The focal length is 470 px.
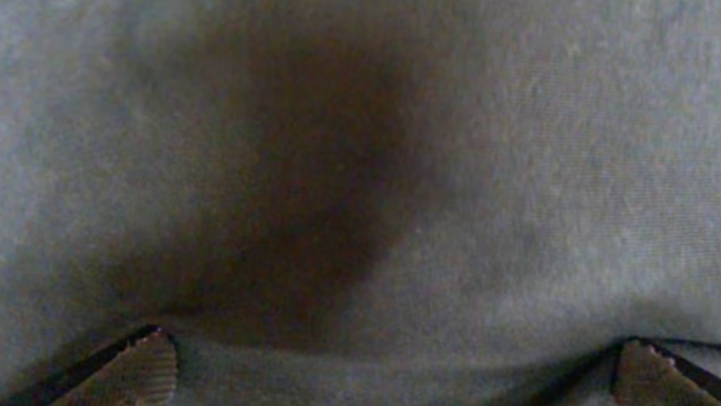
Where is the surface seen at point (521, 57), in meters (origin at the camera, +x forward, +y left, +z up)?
(0.088, -0.032, 0.028)

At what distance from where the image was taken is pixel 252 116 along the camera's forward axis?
0.311 ft

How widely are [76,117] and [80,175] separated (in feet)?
0.038

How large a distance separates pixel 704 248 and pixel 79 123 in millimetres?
131

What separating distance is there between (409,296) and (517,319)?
0.076 feet

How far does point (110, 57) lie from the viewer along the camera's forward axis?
9.6 cm

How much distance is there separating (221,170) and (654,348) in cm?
9.1

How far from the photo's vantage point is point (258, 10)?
92 millimetres

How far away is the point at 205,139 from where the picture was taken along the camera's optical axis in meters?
0.097

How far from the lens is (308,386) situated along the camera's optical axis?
103 millimetres

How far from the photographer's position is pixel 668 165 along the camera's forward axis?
8.8 centimetres

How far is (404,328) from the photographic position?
0.099m

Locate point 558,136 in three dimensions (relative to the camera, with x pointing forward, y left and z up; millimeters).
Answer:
(89, -40, 13)

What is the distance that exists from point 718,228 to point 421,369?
69 mm

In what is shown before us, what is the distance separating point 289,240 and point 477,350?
0.151 feet

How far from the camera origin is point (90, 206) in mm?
101

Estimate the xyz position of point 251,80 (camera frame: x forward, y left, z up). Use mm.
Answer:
(94, 22, 24)

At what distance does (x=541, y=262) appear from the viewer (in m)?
0.094
